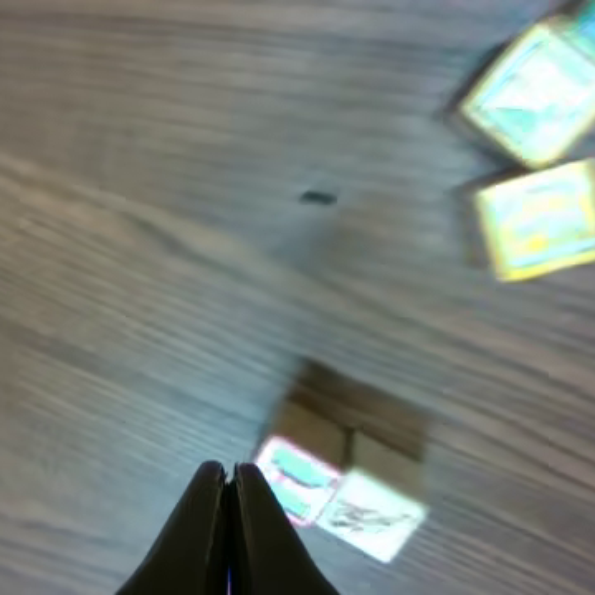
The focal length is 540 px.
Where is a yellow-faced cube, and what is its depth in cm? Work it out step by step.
Position in the image: (549, 88)
Edge pixels: (500, 56), (583, 135)
Span in pixels = sqrt((583 - 500)^2 + (135 - 56)^2) = 115 px
True span: about 3.2 cm
Depth = focal length * true span / span in pixels = 540 * 3.2 / 115 = 15.0 cm
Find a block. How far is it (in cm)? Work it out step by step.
Position in the image: (546, 212)
Edge pixels: (535, 174), (561, 268)
Span in pixels = sqrt((561 - 535)^2 + (268 - 174)^2) = 98 px
True span: about 2.9 cm
Depth = focal length * true span / span in pixels = 540 * 2.9 / 98 = 16.0 cm
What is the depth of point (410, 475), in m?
0.203
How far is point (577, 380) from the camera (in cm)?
19.1
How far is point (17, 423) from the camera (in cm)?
26.3
